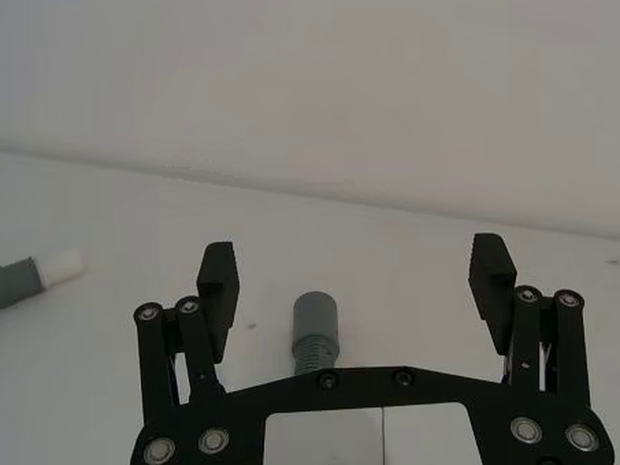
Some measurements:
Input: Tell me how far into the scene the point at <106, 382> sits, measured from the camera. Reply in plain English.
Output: 0.328 m from the camera.
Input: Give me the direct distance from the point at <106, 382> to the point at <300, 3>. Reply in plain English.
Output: ~0.290 m
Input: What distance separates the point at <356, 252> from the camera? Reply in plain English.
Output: Roughly 0.428 m from the viewpoint.
